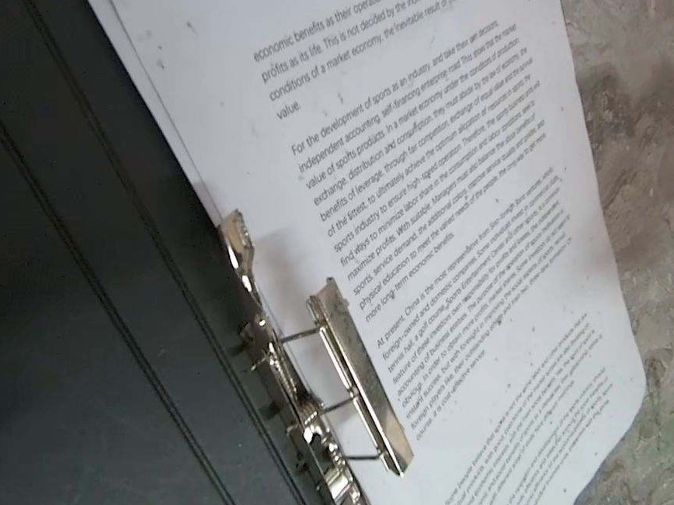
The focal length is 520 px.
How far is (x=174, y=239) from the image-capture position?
0.14m

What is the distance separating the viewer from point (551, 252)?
10.55 inches

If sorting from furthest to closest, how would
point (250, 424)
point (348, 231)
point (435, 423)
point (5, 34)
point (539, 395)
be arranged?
point (539, 395) → point (435, 423) → point (348, 231) → point (250, 424) → point (5, 34)

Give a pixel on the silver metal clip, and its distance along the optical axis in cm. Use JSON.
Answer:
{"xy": [319, 399], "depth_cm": 17.2}

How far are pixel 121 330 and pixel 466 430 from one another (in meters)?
0.16

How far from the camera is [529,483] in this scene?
26.2 centimetres

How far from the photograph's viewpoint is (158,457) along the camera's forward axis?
142 mm

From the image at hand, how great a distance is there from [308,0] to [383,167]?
2.24 inches

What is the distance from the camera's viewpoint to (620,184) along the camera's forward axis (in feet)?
1.07

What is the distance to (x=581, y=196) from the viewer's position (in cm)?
28.2

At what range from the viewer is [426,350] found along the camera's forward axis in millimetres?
209

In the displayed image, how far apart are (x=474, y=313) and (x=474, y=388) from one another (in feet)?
0.10

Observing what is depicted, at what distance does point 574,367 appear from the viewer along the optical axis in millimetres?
286

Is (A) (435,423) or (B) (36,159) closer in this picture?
(B) (36,159)

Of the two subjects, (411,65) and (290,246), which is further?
(411,65)

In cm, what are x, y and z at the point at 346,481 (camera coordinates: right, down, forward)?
(0.3, 7.8, 18.2)

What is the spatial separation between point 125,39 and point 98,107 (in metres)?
0.02

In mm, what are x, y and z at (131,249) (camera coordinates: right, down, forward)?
(-54, 0, 138)
